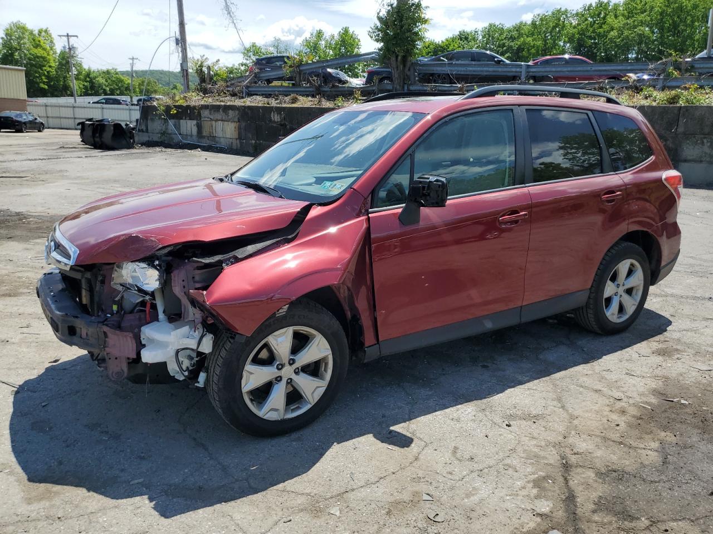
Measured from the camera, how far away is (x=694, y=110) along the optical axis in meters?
12.3

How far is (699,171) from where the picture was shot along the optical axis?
40.8 feet

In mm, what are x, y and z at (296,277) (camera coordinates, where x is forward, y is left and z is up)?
(3207, 315, -54)

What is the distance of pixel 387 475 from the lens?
3.12 metres

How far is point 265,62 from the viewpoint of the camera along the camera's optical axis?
2677cm

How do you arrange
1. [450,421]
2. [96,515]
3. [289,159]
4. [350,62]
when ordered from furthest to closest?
[350,62], [289,159], [450,421], [96,515]

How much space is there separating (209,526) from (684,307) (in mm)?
4868

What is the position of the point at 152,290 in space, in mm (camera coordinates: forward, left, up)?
(3201, 1070, -124)

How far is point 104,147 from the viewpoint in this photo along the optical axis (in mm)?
22078

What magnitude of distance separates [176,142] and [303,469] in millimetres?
21506

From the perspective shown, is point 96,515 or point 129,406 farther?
point 129,406

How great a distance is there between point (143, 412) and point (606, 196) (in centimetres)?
359

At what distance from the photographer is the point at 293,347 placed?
3.47 metres

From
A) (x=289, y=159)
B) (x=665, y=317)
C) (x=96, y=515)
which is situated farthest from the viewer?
(x=665, y=317)

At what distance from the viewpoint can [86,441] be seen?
3.40 metres

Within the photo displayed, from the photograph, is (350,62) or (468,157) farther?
(350,62)

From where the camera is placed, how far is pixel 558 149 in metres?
4.49

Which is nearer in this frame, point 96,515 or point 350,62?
point 96,515

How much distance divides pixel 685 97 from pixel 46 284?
44.4 ft

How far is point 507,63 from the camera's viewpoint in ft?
63.1

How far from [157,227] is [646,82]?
48.3 feet

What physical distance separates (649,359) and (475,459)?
2.08 m

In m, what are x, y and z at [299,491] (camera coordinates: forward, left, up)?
(2.97, 0.28, -1.10)
